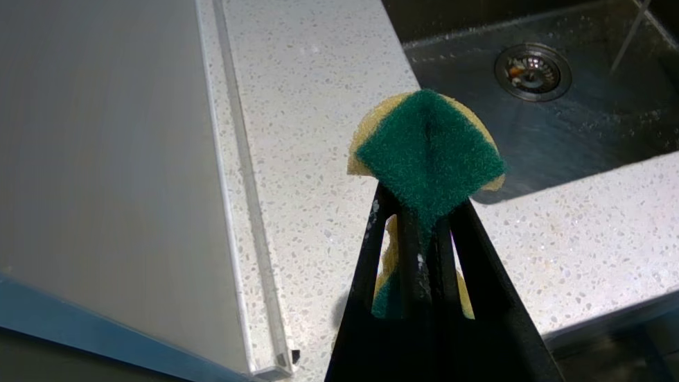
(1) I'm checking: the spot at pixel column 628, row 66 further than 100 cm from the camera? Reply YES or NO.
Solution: NO
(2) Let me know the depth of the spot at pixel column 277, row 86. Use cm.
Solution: 41.0 cm
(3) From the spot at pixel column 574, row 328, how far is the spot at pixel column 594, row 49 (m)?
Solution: 0.578 m
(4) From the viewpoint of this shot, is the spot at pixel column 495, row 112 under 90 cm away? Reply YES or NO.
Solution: YES
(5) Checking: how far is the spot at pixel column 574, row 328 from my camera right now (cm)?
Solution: 28.7 cm
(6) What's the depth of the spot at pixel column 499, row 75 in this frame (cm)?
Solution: 68.4 cm
